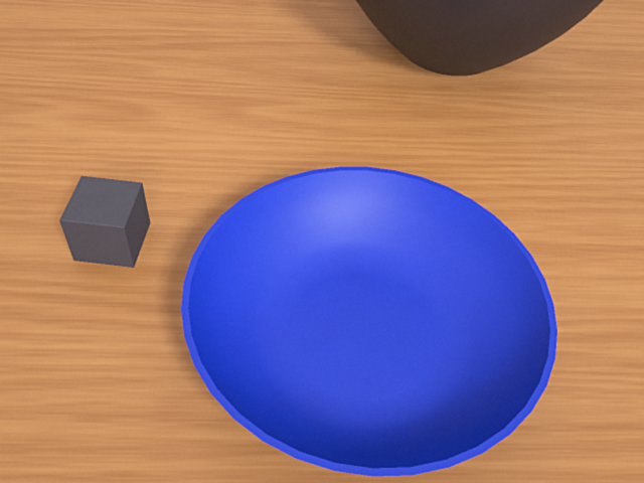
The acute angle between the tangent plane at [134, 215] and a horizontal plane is 88 degrees.
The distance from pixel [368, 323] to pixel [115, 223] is 13.0 cm.
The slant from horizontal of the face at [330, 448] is 45 degrees.
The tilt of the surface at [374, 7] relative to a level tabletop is 61 degrees.
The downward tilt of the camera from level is 49 degrees.
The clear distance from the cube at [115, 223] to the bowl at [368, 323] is 3.9 cm.
